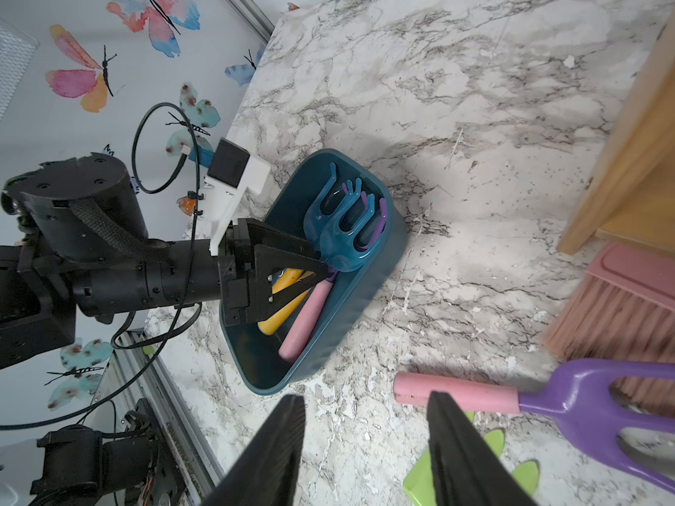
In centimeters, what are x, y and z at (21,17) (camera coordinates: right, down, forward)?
(-48.7, -34.0, 47.3)

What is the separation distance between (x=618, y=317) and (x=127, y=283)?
363 millimetres

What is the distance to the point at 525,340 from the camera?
223 mm

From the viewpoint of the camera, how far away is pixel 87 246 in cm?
20.4

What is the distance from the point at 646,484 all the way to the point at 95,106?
85.0cm

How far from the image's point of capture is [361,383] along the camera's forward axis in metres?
0.301

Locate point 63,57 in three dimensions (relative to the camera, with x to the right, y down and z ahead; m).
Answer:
(-0.463, -0.310, 0.514)

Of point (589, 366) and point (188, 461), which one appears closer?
point (589, 366)

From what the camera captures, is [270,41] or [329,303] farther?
[270,41]

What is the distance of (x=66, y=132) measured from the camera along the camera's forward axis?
21.38 inches

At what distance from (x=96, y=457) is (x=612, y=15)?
0.765m

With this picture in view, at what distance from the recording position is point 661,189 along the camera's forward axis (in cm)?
14.0

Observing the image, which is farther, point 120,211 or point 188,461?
point 188,461

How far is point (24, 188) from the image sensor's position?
0.179 metres

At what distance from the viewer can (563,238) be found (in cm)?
19.2

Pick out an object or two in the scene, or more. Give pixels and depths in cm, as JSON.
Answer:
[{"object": "marble table", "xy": [432, 131], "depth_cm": 32.4}, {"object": "purple fork", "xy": [564, 394], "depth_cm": 18.2}]

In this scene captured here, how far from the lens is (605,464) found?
7.10 inches

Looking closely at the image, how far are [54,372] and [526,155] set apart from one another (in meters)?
0.903
